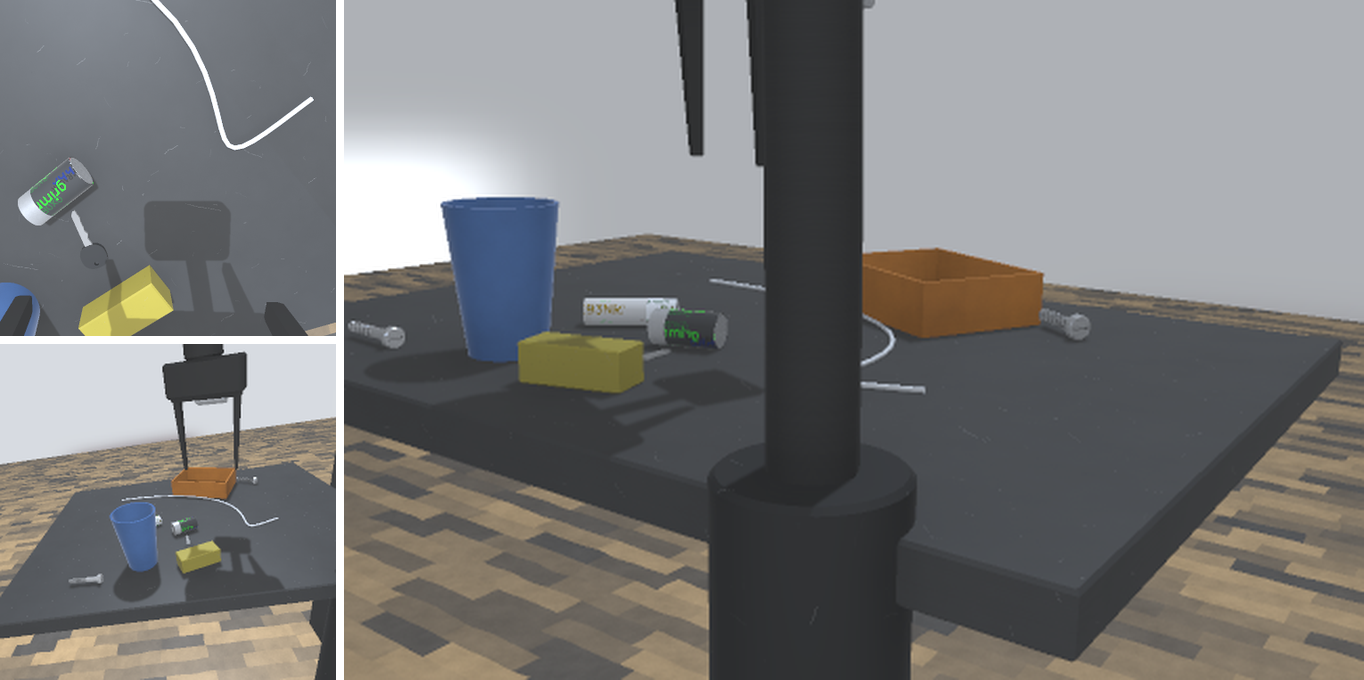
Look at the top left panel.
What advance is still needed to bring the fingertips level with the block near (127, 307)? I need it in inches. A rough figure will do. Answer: 4
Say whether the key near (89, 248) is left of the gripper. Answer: Yes.
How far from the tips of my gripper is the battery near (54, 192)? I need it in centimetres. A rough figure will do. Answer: 12
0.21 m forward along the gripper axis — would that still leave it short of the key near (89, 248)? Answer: No.
